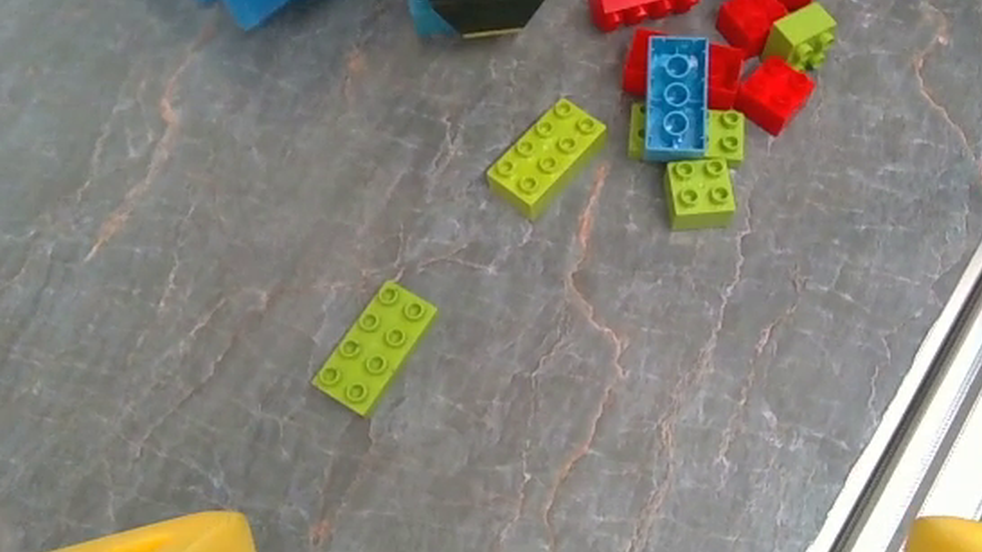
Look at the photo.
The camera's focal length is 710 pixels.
With respect to the green brick near <382, 340>, the light blue brick near <677, 58> is positioned to the right in the frame.
Left/right direction to push the yellow-green brick near <801, 38> to the green brick near <382, 340>: left.
The green brick near <382, 340> is the target; the vertical direction the yellow-green brick near <801, 38> needs to travel in the image is down.
The vertical direction in the picture that takes the light blue brick near <677, 58> to the green brick near <382, 340> is down.
